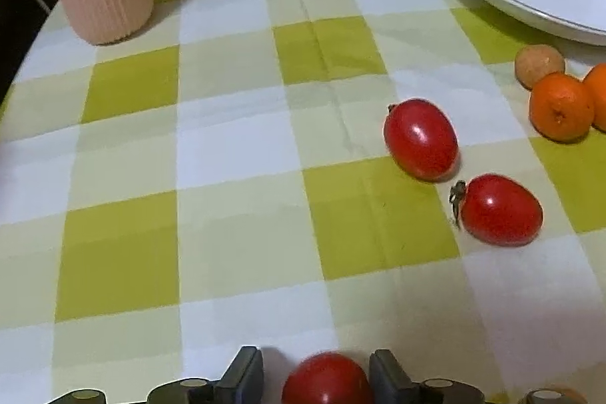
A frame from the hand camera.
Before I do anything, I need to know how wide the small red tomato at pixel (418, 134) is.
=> About 2.9 centimeters
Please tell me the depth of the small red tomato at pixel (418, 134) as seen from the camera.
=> About 19.9 centimeters
